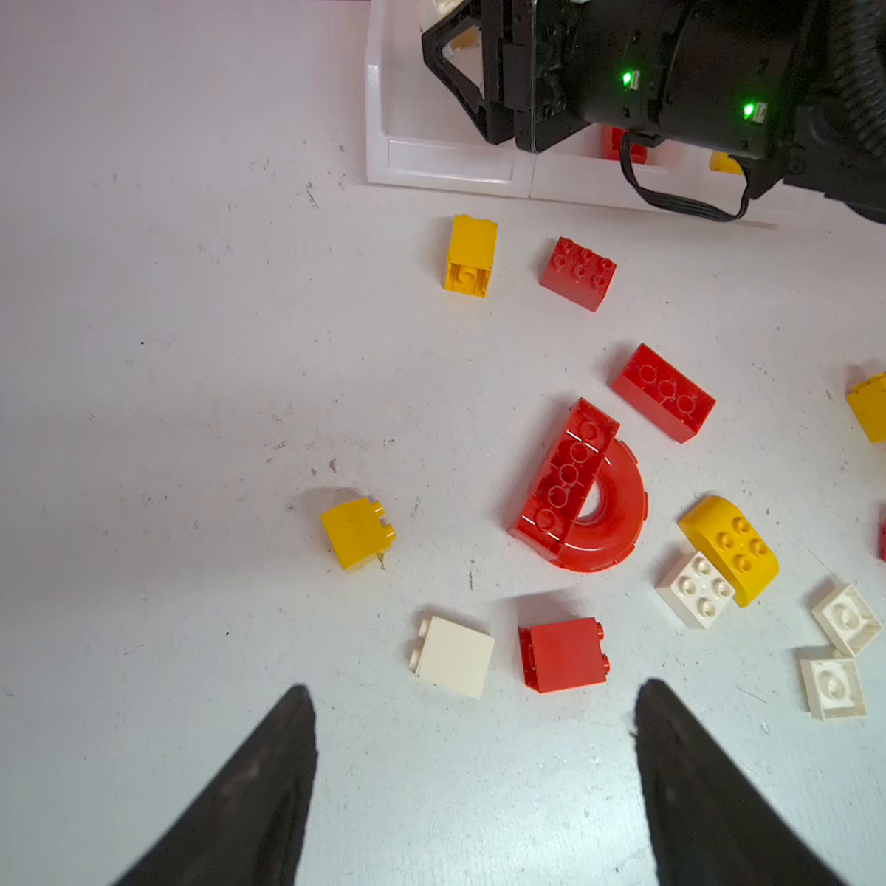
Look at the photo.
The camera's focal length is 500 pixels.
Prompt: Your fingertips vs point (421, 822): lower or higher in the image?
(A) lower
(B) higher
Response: B

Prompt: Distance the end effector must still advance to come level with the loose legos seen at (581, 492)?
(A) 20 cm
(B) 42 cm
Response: A

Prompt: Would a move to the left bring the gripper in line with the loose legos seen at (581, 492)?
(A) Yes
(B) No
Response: B

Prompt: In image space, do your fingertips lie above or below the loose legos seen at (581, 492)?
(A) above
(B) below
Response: B

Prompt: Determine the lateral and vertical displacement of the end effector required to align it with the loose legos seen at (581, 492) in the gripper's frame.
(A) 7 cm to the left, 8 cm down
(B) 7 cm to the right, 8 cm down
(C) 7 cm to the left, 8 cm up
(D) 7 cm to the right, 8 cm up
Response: B

